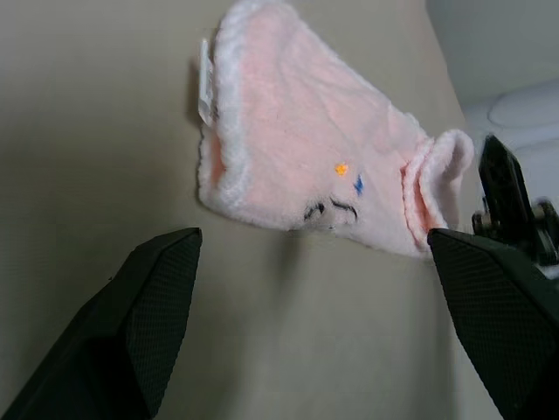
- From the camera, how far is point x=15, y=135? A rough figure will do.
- 8 cm.
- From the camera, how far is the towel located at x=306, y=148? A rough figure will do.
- 15 cm.
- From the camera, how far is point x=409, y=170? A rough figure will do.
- 27 cm.
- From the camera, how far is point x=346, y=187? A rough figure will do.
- 18 cm.
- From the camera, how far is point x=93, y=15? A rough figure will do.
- 10 cm.
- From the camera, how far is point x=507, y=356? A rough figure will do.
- 7 cm.
